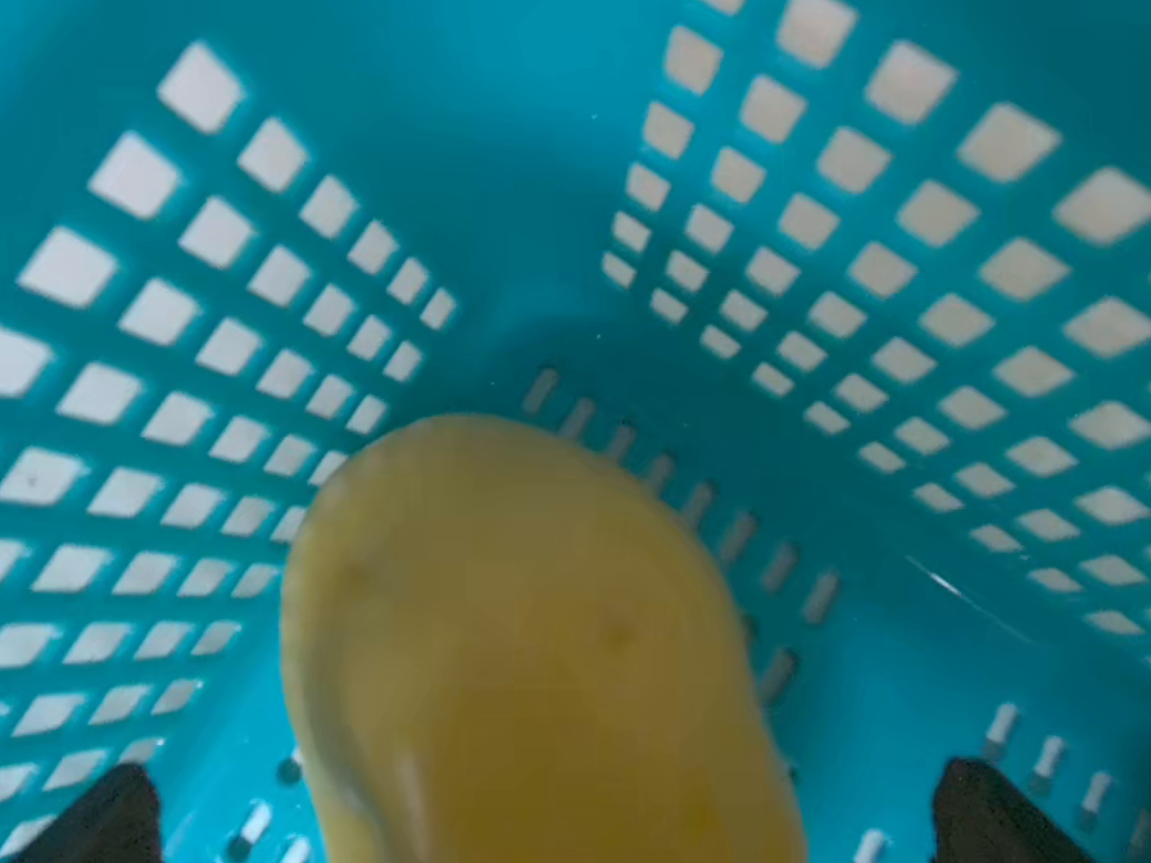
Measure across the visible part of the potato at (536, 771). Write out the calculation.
Real size ≈ 6.2 cm
Endpoints: (319, 826), (763, 714)
Size in the image = √((763 − 319)² + (826 − 714)²) = 458 px
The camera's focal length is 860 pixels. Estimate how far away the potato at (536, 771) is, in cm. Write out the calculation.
Depth = focal length × real size / size in the image = 860 × 6.2 / 458 = 11.6 cm
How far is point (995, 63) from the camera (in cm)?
7.6
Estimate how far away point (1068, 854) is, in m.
0.079
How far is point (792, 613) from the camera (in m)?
0.157
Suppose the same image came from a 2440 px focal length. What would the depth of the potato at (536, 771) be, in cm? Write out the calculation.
Depth = focal length × real size / size in the image = 2440 × 6.2 / 458 = 33.0 cm
